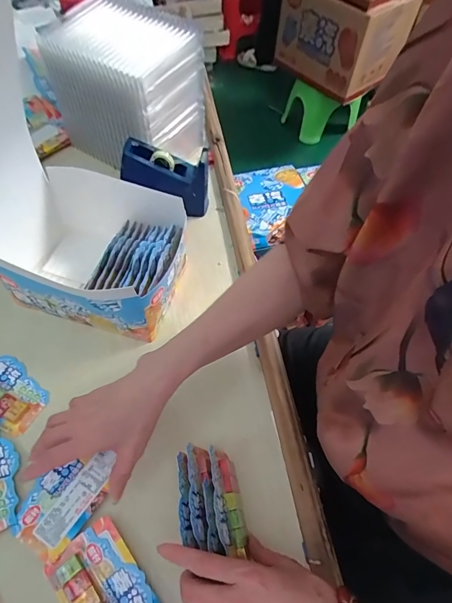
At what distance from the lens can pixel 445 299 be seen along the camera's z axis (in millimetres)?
212

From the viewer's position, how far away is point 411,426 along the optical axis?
25.3cm

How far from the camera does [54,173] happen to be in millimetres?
518

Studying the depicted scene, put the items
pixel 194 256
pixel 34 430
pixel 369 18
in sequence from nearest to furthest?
pixel 34 430 < pixel 194 256 < pixel 369 18

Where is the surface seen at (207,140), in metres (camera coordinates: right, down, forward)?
(-0.039, -0.273, 0.751)

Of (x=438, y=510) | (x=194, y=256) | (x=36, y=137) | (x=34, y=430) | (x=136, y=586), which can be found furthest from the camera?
(x=36, y=137)

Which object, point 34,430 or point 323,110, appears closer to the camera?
point 34,430

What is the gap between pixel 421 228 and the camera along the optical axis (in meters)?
0.25

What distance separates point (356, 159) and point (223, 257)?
321 mm

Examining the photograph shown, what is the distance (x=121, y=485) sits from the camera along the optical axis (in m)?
0.32

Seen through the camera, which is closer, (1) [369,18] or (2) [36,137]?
(2) [36,137]

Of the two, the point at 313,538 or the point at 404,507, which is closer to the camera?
the point at 404,507

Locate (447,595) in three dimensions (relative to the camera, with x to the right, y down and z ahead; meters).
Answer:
(0.252, 0.337, 0.355)

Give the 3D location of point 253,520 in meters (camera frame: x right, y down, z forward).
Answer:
(0.029, 0.239, 0.342)

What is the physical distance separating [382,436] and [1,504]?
37.6 cm

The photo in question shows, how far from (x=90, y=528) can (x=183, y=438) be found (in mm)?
133

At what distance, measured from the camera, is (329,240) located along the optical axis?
29.7 cm

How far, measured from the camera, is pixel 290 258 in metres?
0.37

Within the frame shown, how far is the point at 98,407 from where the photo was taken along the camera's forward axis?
0.32 meters

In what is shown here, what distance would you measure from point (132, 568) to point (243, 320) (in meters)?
0.27

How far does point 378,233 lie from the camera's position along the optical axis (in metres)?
0.27

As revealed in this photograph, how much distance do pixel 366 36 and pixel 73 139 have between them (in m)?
1.26

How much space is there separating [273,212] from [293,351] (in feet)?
0.84
